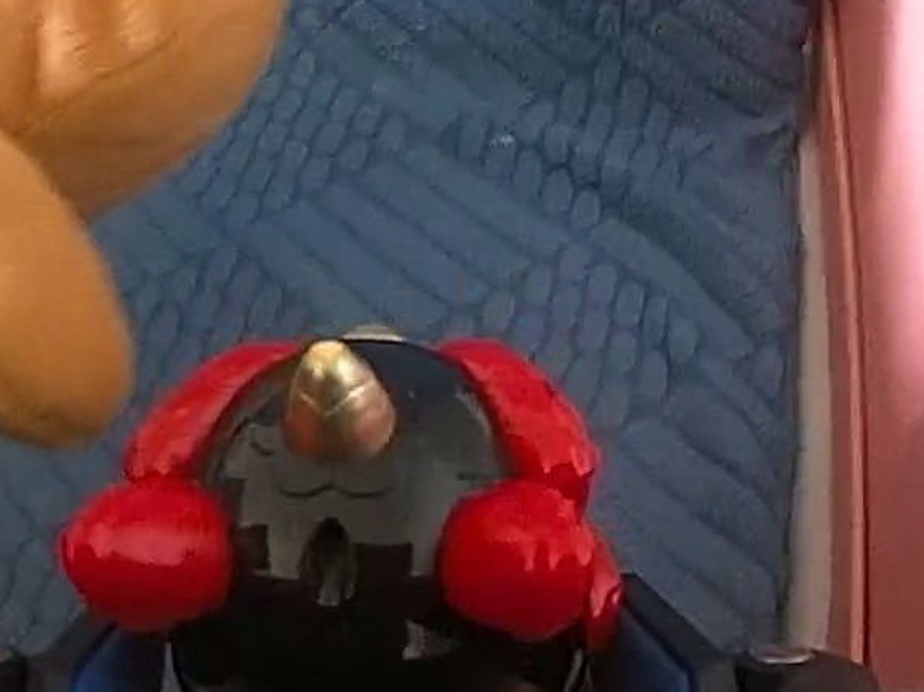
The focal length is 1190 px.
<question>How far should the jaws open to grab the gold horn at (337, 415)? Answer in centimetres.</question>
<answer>Around 1.0 centimetres across.</answer>
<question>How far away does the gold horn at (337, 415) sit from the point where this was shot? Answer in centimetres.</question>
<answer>Estimated at 11.1 centimetres.</answer>
